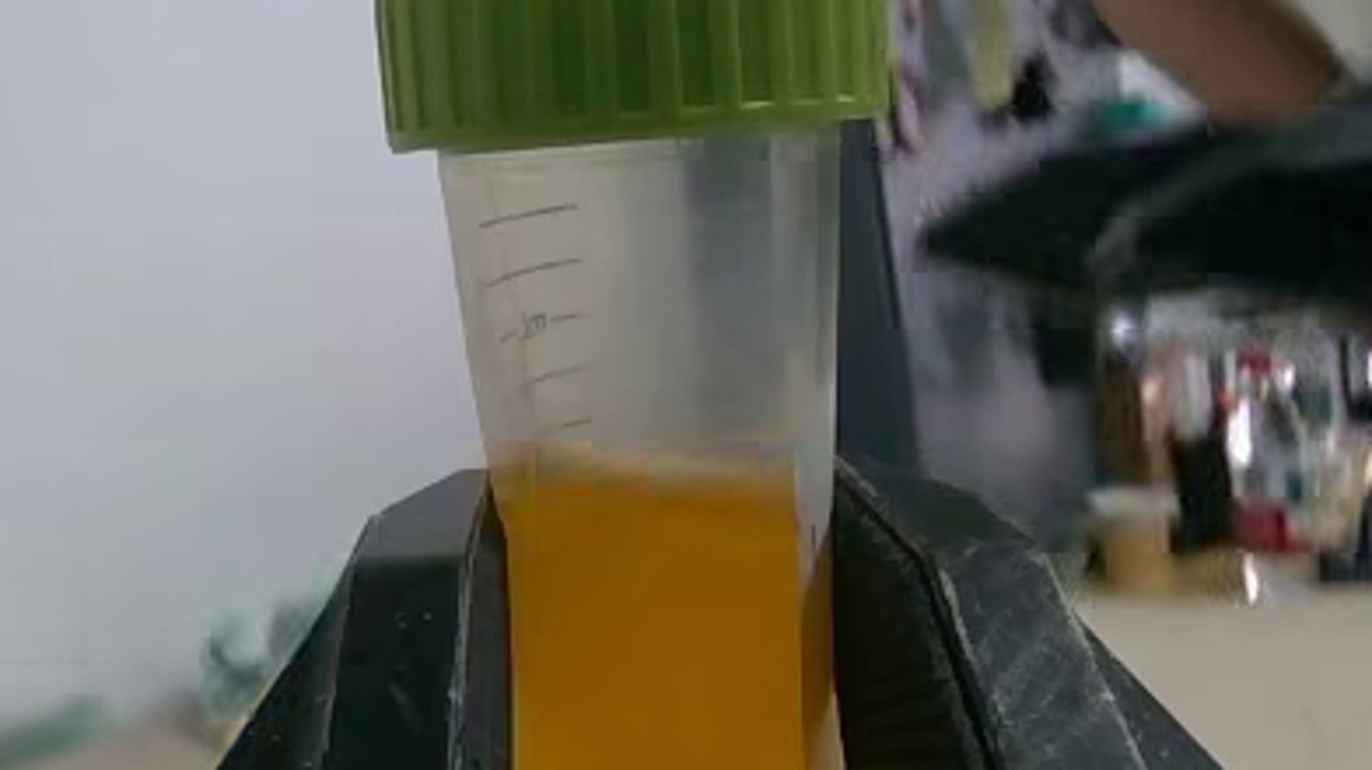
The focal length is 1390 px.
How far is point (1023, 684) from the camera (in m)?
0.07
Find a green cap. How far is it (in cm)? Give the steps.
Position in the image: (656, 33)
Opposite edges: (384, 52), (883, 15)
Size in the image = √((883 - 384)² + (52 - 15)²) = 500 px
Physical size ≈ 3.0 cm
Distance = focal length · physical size / size in the image = 1390 · 3.0 / 500 = 8.3 cm
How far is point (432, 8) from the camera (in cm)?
8.0
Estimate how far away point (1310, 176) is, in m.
0.13
